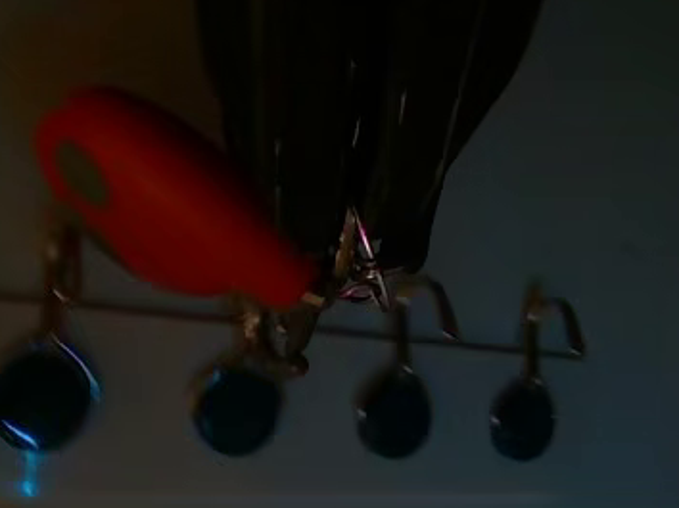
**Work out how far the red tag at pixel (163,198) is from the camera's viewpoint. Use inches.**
3.6 in or so.

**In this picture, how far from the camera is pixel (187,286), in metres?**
I'd estimate 0.113 m.

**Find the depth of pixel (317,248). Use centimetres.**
Roughly 9.2 cm.

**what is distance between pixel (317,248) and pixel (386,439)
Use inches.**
Best guess: 3.3 in.

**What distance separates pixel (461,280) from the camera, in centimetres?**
It's 17.5 cm away.

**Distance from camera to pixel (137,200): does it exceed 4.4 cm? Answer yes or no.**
yes

